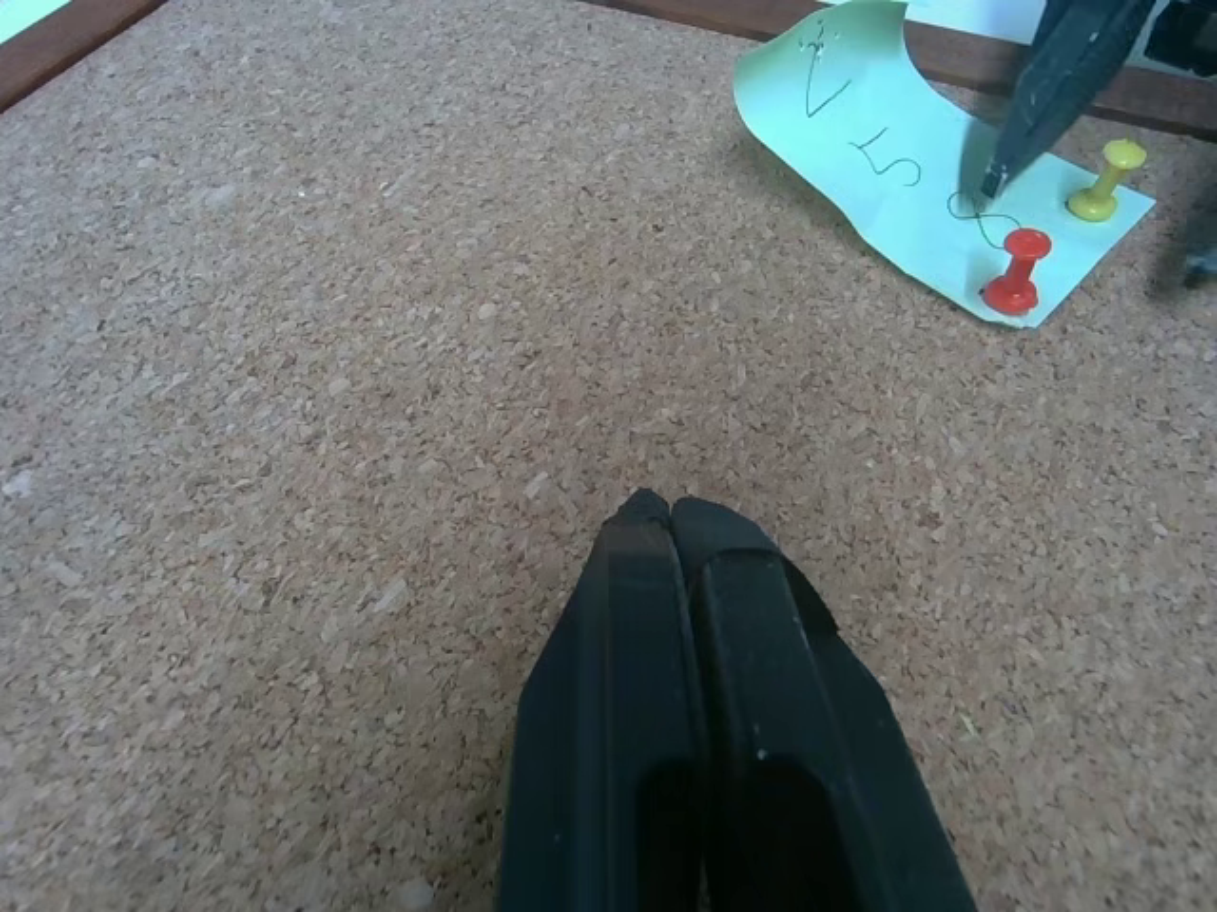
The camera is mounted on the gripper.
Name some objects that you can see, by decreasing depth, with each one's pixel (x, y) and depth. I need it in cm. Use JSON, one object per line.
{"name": "green paper note", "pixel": [839, 97], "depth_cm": 14.7}
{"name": "yellow push pin", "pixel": [1094, 204], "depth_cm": 13.8}
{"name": "red push pin", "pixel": [1014, 293], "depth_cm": 12.5}

